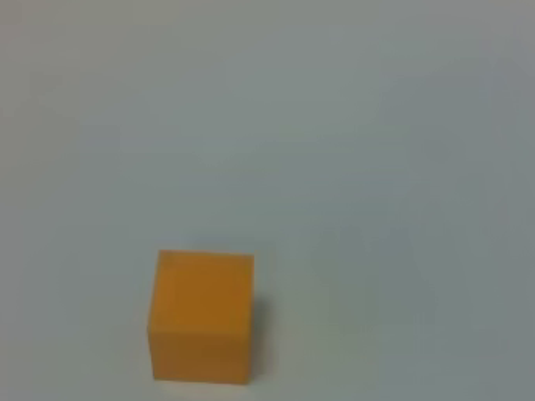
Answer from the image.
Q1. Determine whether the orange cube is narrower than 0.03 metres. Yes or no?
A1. no

